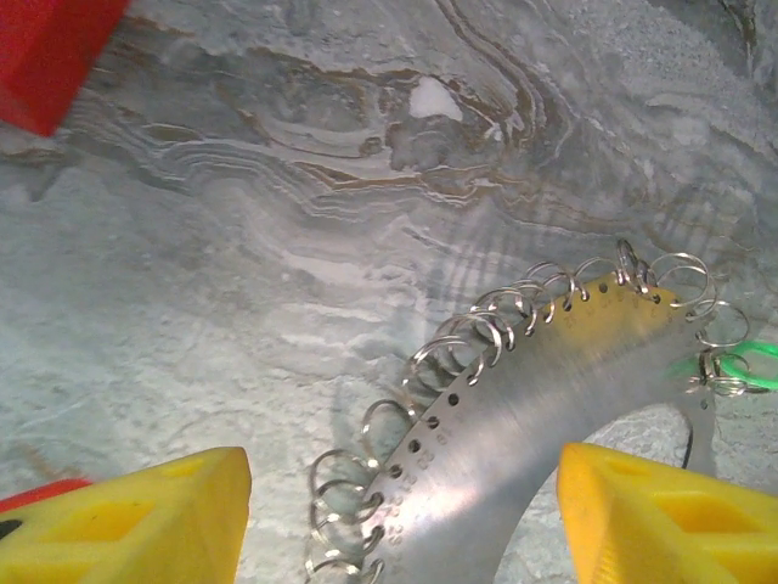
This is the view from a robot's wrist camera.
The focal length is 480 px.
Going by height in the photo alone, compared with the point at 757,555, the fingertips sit higher.
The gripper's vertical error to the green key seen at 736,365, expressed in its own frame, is 4 cm down.
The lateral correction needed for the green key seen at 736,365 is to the right.
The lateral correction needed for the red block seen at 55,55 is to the left.
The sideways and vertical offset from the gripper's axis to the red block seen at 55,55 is 9 cm left and 7 cm up.
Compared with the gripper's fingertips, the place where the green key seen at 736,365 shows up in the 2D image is higher.
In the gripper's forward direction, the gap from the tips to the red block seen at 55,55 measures 7 cm.
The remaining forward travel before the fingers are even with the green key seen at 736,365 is 10 cm.
